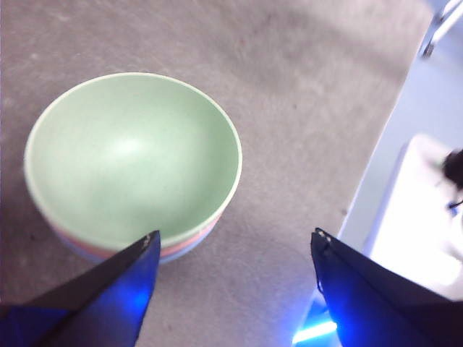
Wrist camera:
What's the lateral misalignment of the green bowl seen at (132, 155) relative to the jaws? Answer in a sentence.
Relative to the jaws, the side-to-side position of the green bowl seen at (132, 155) is 10.4 centimeters left.
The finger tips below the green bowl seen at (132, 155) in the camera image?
Yes.
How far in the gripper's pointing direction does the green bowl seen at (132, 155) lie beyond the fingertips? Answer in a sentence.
Looking down the gripper's axis, the fingertips are behind the green bowl seen at (132, 155) by 19.8 centimeters.
